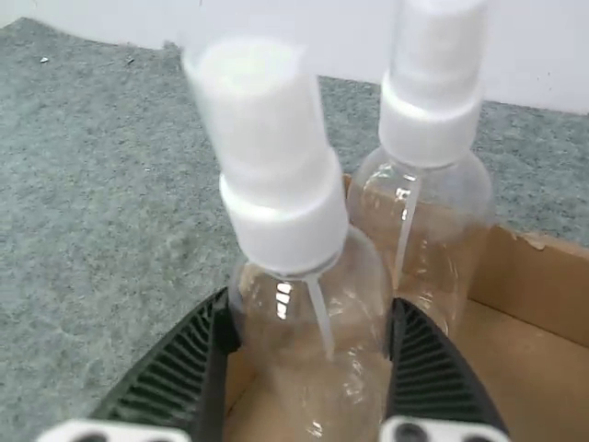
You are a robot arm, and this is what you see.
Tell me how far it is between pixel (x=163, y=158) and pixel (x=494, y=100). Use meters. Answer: Approximately 0.23 meters.
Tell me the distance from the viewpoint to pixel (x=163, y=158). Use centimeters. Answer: 29 centimeters.
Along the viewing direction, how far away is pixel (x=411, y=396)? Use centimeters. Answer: It's 8 centimeters away.
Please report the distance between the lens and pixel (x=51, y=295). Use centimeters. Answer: Roughly 22 centimeters from the viewpoint.
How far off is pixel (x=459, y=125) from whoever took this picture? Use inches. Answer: 4 inches from the camera.
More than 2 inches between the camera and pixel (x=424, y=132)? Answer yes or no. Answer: yes
